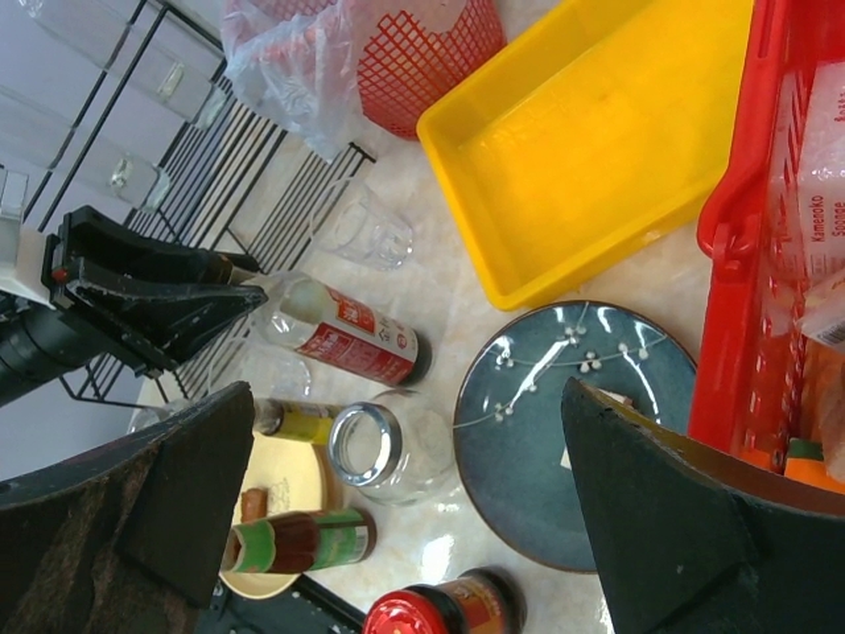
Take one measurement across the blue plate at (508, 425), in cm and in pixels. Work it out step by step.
Actual span ≈ 21.1 cm
Edges: (492, 530), (634, 313)
Span in the image = √((634 - 492)² + (530 - 313)²) = 259 px
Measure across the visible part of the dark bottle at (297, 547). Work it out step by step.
Actual span ≈ 4.9 cm
Edges: (294, 513), (300, 572)
Span in the image = √((300 - 294)² + (572 - 513)²) = 59 px
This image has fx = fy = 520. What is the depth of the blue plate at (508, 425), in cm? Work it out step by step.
Depth = focal length × actual span / span in the image = 520 × 21.1 / 259 = 42.4 cm
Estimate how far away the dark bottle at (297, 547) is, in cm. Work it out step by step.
Depth = focal length × actual span / span in the image = 520 × 4.9 / 59 = 43.2 cm
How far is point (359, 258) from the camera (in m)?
0.566
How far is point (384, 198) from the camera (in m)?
0.631
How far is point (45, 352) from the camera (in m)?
0.326
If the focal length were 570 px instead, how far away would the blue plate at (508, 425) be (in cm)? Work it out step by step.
Depth = focal length × actual span / span in the image = 570 × 21.1 / 259 = 46.4 cm
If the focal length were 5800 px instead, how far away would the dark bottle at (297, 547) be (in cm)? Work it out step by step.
Depth = focal length × actual span / span in the image = 5800 × 4.9 / 59 = 481.7 cm
